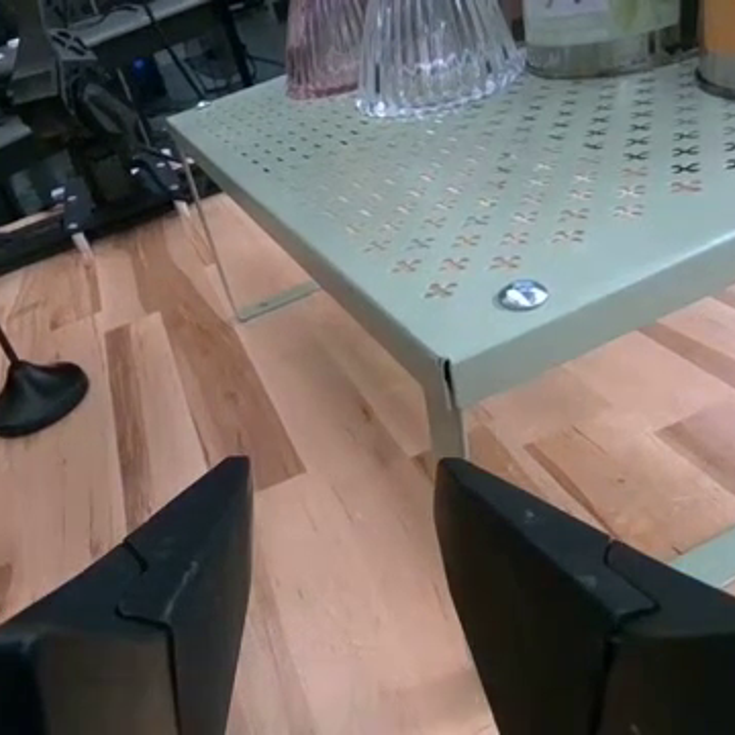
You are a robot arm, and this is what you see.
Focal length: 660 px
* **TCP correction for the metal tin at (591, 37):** 91mm right; 84mm up.
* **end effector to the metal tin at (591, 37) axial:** 157mm.
